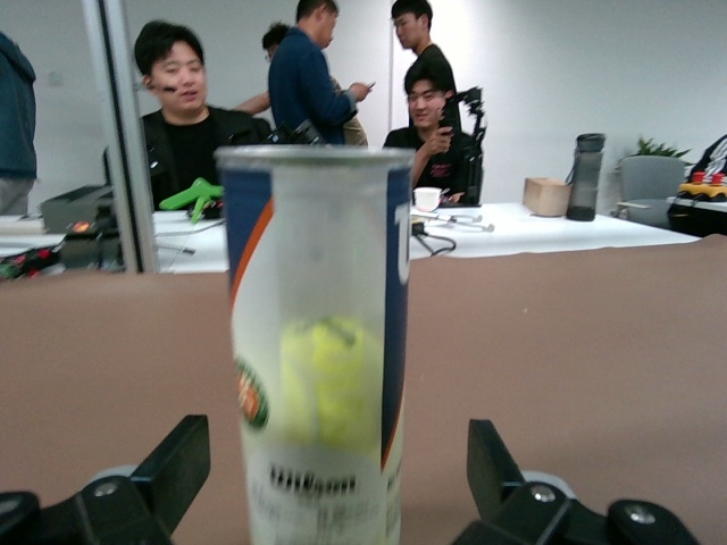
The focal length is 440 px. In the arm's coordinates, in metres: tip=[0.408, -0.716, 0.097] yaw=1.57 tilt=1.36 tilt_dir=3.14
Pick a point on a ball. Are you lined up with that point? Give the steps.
Ball: pixel (324, 380)
Going straight down, the gripper lands at: (339, 443)
Offset right in the image ≈ -0.005 m
Offset up in the image ≈ 0.003 m
Image right, in the arm's axes = (cos(yaw), sin(yaw)) = (cos(1.57), sin(1.57)) = (0.001, 1.000)
Image up, in the arm's axes = (-sin(yaw), cos(yaw)) = (-1.000, 0.001)
Move = offset right × image right + offset up × image up = -0.005 × (0.001, 1.000) + 0.003 × (-1.000, 0.001) = (-0.003, -0.005) m
Target = tip + move = (0.408, -0.716) + (-0.003, -0.005) = (0.405, -0.721) m
Distance to move = √((-0.003)² + (-0.005)²) = 0.006 m
Lined up (within 0.02 m)? 0.006 < 0.02, so yes
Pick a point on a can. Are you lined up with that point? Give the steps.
Can: pixel (319, 353)
Going straight down, the gripper lands at: (339, 443)
Offset right in the image ≈ -0.007 m
Offset up in the image ≈ 0.003 m
Image right, in the arm's axes = (cos(yaw), sin(yaw)) = (cos(1.57), sin(1.57)) = (0.001, 1.000)
Image up, in the arm's axes = (-sin(yaw), cos(yaw)) = (-1.000, 0.001)
Move = offset right × image right + offset up × image up = -0.007 × (0.001, 1.000) + 0.003 × (-1.000, 0.001) = (-0.003, -0.007) m
Target = tip + move = (0.408, -0.716) + (-0.003, -0.007) = (0.405, -0.723) m
Distance to move = √((-0.003)² + (-0.007)²) = 0.008 m
Lined up (within 0.02 m)? 0.008 < 0.02, so yes
